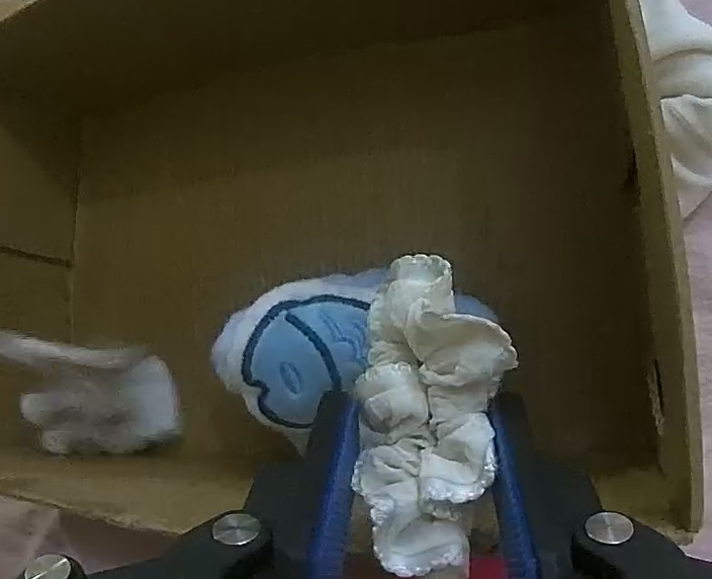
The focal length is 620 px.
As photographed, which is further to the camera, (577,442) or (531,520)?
(577,442)

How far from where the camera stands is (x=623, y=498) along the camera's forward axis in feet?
0.491

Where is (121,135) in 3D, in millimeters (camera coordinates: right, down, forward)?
(-128, -81, 313)

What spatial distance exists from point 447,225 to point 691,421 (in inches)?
5.52

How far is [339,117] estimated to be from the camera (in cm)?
26.2

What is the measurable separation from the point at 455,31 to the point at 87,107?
0.197 m

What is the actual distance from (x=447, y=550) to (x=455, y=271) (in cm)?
13.7

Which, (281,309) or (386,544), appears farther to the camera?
(281,309)

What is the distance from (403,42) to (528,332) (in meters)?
0.133

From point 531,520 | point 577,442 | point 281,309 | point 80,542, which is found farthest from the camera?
point 80,542

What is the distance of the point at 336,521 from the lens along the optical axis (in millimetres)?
91

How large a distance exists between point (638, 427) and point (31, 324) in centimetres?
27.8

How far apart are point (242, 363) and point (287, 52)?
0.149 meters

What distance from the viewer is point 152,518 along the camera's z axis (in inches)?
6.61

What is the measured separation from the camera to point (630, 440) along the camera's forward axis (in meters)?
0.196

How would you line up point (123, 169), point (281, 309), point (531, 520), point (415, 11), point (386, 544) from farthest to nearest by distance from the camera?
point (123, 169), point (415, 11), point (281, 309), point (386, 544), point (531, 520)

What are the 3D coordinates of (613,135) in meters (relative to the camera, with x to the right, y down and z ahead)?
(0.097, -0.058, 0.216)

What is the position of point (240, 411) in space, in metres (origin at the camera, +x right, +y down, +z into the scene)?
(-0.049, 0.051, 0.256)

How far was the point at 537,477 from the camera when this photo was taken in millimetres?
93

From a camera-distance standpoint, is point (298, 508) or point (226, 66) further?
point (226, 66)

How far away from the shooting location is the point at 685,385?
114 millimetres

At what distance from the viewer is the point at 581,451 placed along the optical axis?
0.660ft

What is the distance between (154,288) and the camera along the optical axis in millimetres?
289
